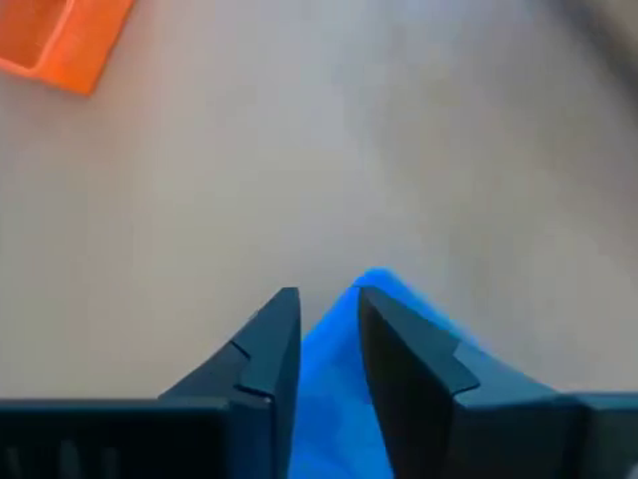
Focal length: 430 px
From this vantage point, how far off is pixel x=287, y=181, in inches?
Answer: Looks like 10.5 in.
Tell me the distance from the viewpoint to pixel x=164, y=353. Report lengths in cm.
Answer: Depth: 25.9 cm.
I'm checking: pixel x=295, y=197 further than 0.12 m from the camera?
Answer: Yes.
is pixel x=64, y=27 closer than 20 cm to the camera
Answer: No.
